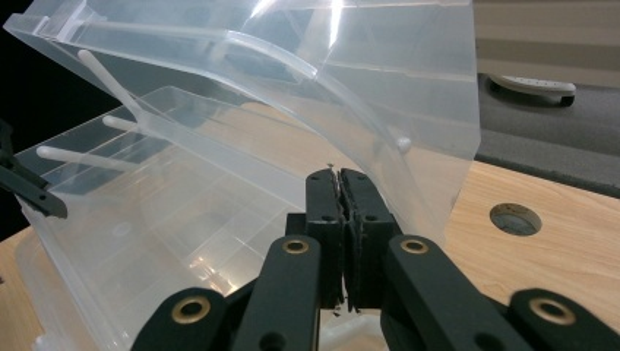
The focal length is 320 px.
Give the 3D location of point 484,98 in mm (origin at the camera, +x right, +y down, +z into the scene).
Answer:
(922, -407, 1653)

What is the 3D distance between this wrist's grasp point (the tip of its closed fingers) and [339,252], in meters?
0.034

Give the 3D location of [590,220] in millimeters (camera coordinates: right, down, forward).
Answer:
(296, 46, 331)

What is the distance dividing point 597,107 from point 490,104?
0.426 metres

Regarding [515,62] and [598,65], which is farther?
[515,62]

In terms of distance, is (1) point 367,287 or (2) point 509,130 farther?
(2) point 509,130

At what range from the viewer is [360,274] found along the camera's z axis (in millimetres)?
78

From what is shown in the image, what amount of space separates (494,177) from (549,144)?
1.186 m

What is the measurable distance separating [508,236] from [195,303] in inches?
14.28

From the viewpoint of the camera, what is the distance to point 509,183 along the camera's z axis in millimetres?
390

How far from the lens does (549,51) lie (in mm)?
1058

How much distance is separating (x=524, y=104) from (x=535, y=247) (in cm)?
153.9

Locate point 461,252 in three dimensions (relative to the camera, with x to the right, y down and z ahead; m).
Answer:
(0.157, 0.078, 0.325)

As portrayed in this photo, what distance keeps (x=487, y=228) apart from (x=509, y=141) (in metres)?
1.237

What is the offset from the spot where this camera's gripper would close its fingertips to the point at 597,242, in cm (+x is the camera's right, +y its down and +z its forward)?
(27.5, 5.6, 19.8)

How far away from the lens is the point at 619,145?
4.016 feet

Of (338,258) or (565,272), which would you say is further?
(565,272)

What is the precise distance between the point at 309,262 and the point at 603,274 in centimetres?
35.2

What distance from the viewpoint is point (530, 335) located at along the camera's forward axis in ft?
0.168

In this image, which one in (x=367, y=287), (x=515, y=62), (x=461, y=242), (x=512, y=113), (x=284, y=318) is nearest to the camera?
(x=284, y=318)

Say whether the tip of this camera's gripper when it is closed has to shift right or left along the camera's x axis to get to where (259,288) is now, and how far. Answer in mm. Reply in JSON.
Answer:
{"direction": "left", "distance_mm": 18}

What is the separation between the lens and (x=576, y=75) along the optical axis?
1.042 meters

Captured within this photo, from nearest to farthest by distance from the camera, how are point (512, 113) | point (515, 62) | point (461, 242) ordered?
1. point (461, 242)
2. point (515, 62)
3. point (512, 113)

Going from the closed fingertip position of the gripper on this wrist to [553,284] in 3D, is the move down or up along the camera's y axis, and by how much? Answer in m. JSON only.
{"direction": "down", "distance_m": 0.090}

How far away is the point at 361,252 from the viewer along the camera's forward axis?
7.7cm

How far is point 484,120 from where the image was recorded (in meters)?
1.508

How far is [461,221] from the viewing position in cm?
35.6
